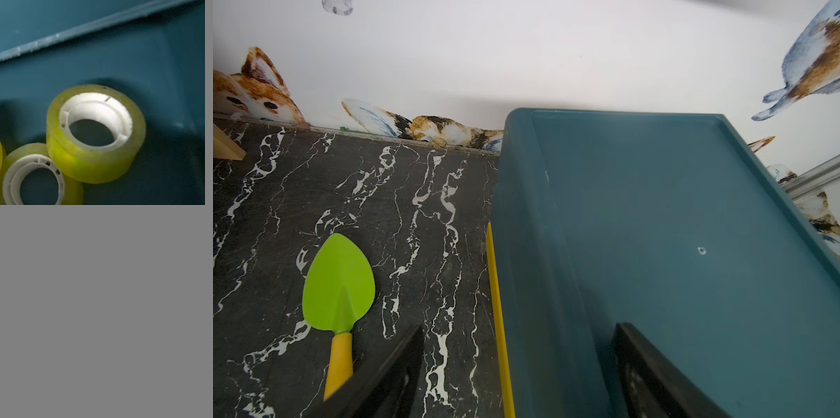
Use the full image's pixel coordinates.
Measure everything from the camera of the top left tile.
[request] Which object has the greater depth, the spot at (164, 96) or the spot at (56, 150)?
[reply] I'd go with the spot at (164, 96).
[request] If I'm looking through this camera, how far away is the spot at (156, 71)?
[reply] About 16.0cm.
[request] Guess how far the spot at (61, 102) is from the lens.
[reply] Somewhere near 12.6cm.
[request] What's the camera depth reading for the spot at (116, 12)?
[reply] Depth: 8.6cm.
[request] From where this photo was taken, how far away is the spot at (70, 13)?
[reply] Somewhere near 8.2cm.
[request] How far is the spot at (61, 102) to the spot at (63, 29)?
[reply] About 4.8cm apart.
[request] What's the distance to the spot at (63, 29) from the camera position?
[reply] Maybe 8.6cm.
